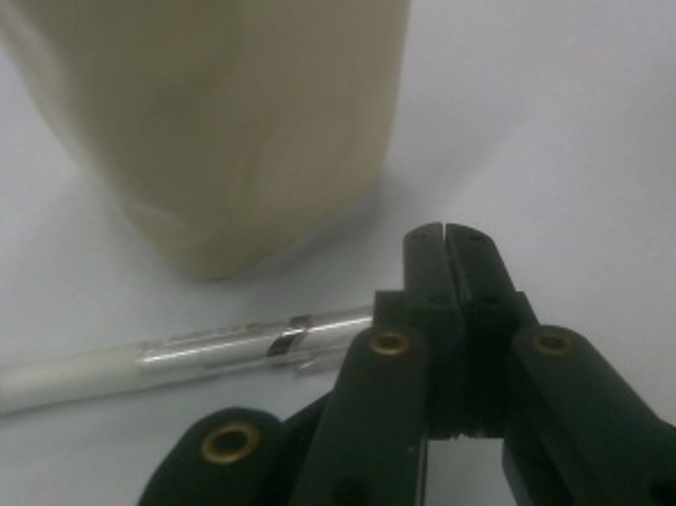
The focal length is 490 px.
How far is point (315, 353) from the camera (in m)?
0.134
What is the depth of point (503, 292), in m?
0.080
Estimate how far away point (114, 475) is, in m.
0.114
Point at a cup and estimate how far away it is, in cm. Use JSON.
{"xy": [211, 71], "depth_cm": 8.3}
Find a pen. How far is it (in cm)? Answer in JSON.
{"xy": [306, 339], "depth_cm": 13.5}
